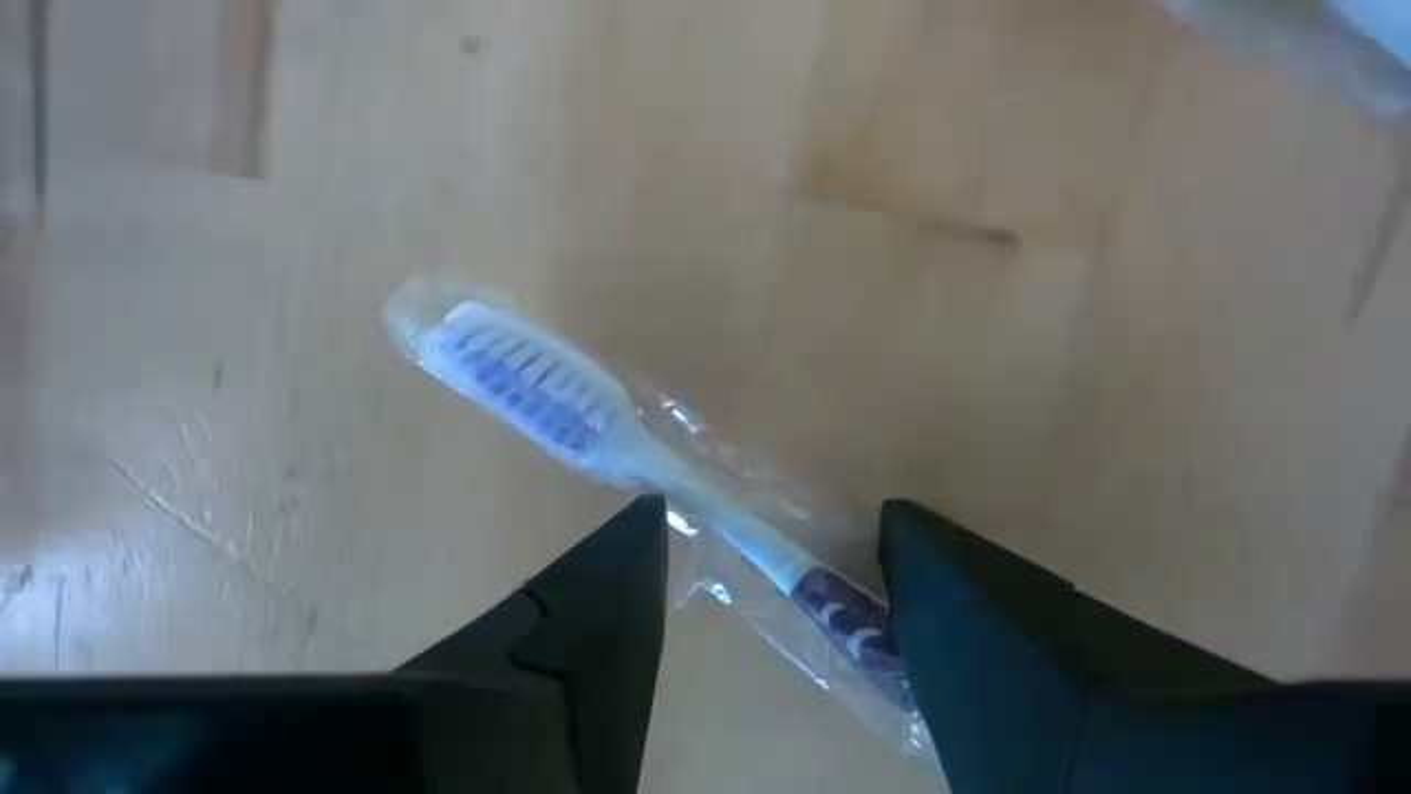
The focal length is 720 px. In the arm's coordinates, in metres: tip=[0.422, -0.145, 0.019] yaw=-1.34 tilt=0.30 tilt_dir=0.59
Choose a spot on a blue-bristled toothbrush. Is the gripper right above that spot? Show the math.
Blue-bristled toothbrush: at (532, 378)
Where the gripper would land: (777, 528)
Error right in the picture ≈ -0.039 m
Error up in the picture ≈ 0.023 m
Picture right, in the arm's axes = (cos(yaw), sin(yaw)) = (cos(-1.34), sin(-1.34)) = (0.229, -0.973)
Picture up, in the arm's axes = (-sin(yaw), cos(yaw)) = (0.973, 0.229)
Move = error right × picture right + error up × picture up = -0.039 × (0.229, -0.973) + 0.023 × (0.973, 0.229) = (0.013, 0.043) m
Goal = tip + move = (0.422, -0.145) + (0.013, 0.043) = (0.435, -0.102) m
Length of the move = √(0.013² + 0.043²) = 0.045 m
Lined up (within 0.02 m)? 0.045 ≥ 0.02, so no
